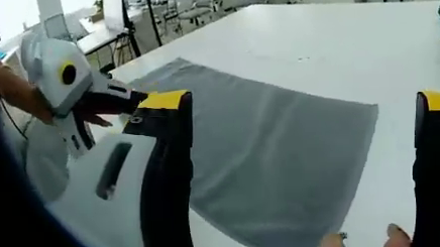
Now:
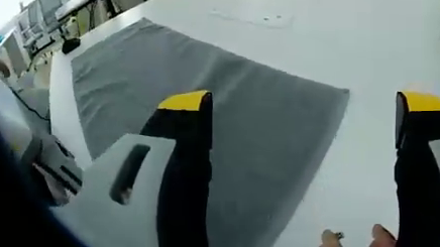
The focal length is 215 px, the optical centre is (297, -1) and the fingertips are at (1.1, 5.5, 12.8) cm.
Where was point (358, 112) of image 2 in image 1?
[386, 124]
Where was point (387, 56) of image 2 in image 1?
[400, 80]
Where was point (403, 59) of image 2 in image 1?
[411, 81]
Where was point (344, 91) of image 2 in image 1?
[374, 106]
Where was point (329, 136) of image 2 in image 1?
[366, 143]
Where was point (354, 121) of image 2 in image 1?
[383, 132]
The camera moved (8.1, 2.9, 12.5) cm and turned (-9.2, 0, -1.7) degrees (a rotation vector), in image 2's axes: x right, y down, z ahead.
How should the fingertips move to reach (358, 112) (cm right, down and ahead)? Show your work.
In image 1: (386, 124)
Lens distortion: too large to triangulate
Depth by eye ≈ 23.5 cm
Right of the camera ≈ 7.7 cm
Down from the camera ≈ 14.3 cm
From the fingertips = (right, down, depth) - fingertips = (7.7, 14.3, 23.5) - (1.1, 5.5, 12.8) = (6.6, 8.8, 10.7) cm
Between the fingers? no
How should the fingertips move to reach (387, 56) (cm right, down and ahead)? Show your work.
In image 1: (400, 80)
Lens distortion: too large to triangulate
Depth by eye ≈ 32.6 cm
Right of the camera ≈ 14.9 cm
Down from the camera ≈ 9.6 cm
From the fingertips = (right, down, depth) - fingertips = (14.9, 9.6, 32.6) - (1.1, 5.5, 12.8) = (13.8, 4.1, 19.8) cm
Between the fingers? no
